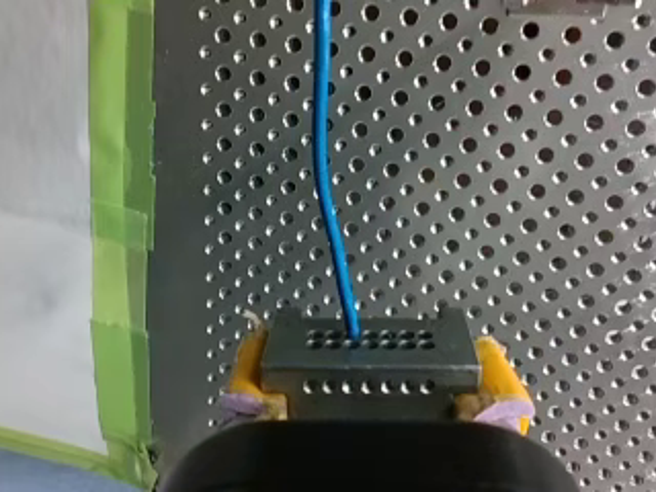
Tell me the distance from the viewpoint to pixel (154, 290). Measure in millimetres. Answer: 419 millimetres
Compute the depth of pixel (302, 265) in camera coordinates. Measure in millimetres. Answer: 386 millimetres
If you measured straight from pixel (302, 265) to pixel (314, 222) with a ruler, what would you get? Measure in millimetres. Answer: 32 millimetres
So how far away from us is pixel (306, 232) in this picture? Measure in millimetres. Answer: 373 millimetres
